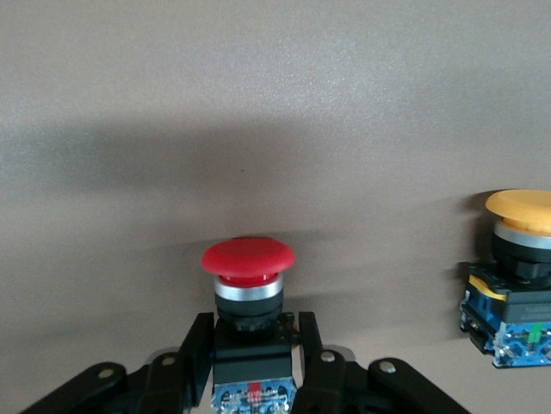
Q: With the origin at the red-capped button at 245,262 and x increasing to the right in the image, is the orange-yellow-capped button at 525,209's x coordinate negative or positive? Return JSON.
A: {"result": "positive"}
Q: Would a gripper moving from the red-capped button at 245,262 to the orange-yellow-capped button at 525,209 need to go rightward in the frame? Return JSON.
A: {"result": "yes"}
